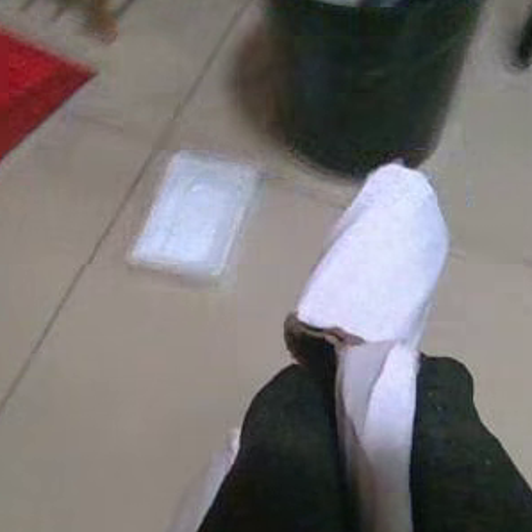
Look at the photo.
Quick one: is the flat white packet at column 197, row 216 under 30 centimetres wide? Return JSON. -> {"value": true}
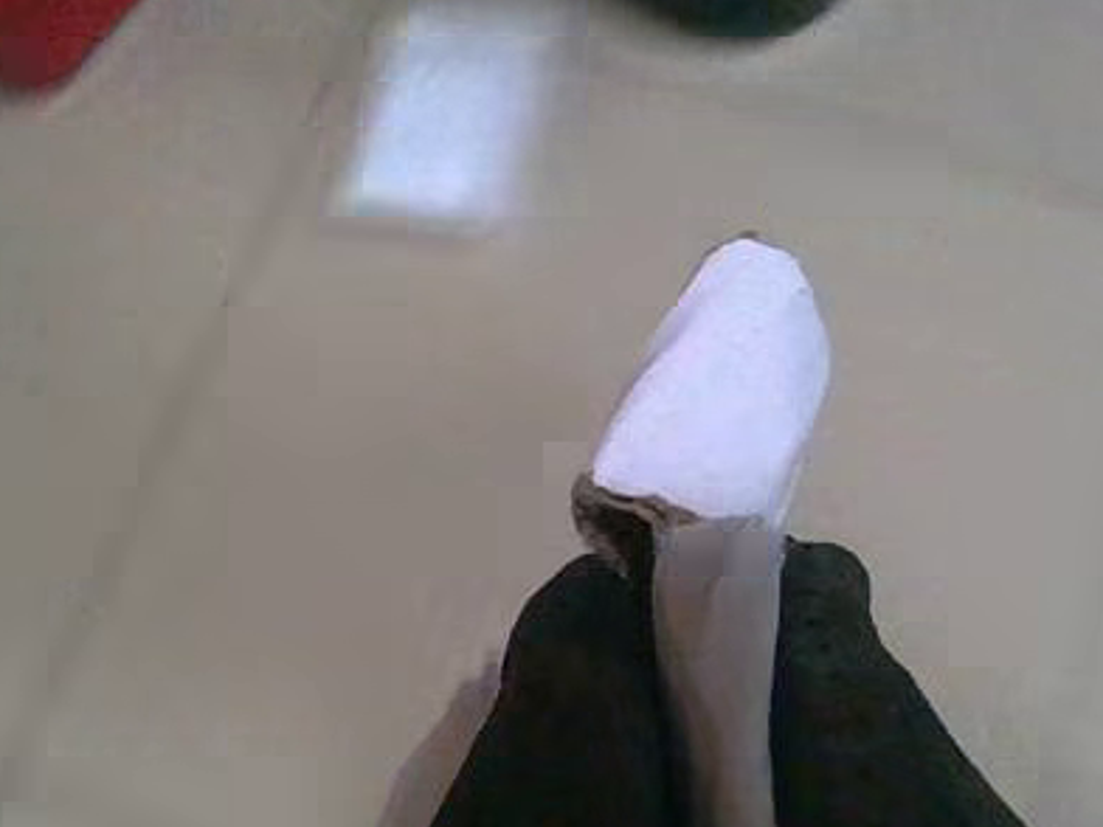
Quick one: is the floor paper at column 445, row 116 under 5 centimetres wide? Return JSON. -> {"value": false}
